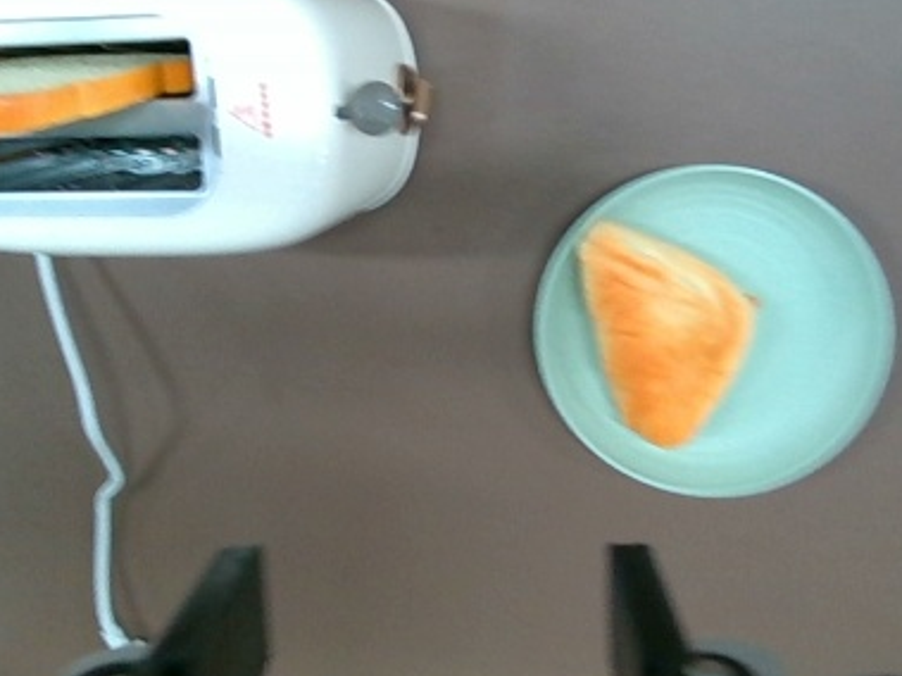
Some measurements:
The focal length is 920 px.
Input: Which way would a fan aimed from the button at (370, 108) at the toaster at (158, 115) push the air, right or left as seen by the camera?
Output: left
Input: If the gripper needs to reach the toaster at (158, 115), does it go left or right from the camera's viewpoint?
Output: left
